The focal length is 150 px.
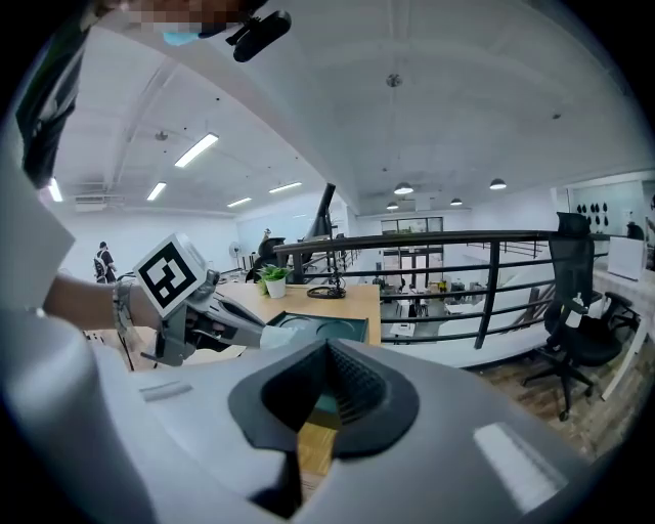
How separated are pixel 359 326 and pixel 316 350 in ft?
0.90

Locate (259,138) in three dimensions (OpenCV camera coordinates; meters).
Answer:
(-1.586, -2.984, 2.978)

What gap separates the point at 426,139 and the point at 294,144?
365.4cm

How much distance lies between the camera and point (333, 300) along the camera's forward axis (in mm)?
692

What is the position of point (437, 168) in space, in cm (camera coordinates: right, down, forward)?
(378.1, -316.7, 406.0)

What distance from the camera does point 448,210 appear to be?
19.202 feet

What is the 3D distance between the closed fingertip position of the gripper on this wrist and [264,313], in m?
0.59

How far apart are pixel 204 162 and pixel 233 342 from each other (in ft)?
17.36

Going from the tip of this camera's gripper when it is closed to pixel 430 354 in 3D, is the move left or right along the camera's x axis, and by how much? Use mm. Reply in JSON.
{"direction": "right", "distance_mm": 889}

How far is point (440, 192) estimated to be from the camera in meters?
5.49

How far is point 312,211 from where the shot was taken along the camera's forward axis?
5.42m

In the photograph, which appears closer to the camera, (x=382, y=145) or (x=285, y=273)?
(x=285, y=273)

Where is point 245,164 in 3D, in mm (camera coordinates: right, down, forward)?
(-2405, -2947, 3886)

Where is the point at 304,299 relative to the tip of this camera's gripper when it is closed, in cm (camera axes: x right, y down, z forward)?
(-9.5, 13.0, 63.8)

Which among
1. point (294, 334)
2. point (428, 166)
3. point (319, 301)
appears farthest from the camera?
point (428, 166)

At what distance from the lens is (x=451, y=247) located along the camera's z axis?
5953mm

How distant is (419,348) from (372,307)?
1020 millimetres

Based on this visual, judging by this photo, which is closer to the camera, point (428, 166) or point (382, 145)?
point (382, 145)

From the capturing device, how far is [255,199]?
609.9cm

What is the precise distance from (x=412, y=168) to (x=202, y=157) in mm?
6303

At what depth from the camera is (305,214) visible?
18.089 feet

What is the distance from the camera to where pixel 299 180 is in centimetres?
532.0

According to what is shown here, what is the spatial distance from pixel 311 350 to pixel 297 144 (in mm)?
2061

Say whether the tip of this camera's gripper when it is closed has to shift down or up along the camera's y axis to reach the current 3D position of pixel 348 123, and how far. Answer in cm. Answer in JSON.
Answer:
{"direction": "up", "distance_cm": 305.3}

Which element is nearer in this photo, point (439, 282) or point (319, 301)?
point (319, 301)

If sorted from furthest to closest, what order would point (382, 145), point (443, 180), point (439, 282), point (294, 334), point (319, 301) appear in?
1. point (439, 282)
2. point (443, 180)
3. point (382, 145)
4. point (319, 301)
5. point (294, 334)

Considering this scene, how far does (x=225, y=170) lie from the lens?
12.822 feet
